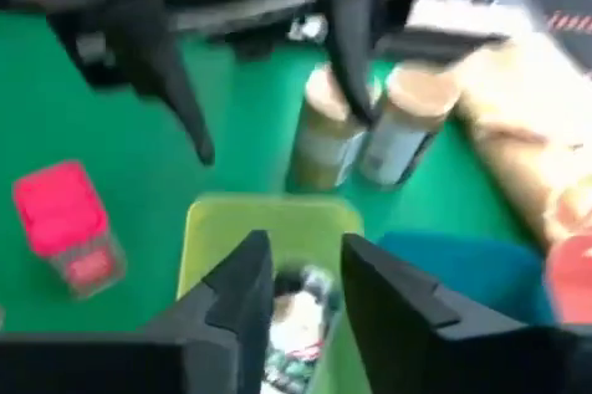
- As viewed from the wrist camera, by how much is the blue bin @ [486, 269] above or below the gripper's line?
- Nudge it 13.0 cm down.
- Is it a move to the right to line the TCP up with the blue bin? Write 1 for yes and 0 for no.
- 1
- The red-lidded tin @ [59, 203]: how far in front of the fingers, along the direction the hand points?
- The red-lidded tin @ [59, 203] is 14.5 cm ahead.
- By how much should the gripper move forward to bring its tips level with the blue bin?
- About 18.7 cm along the axis.
- Sideways distance, fingertips to the red-lidded tin @ [59, 203]?
- 15.0 cm to the left, roughly.
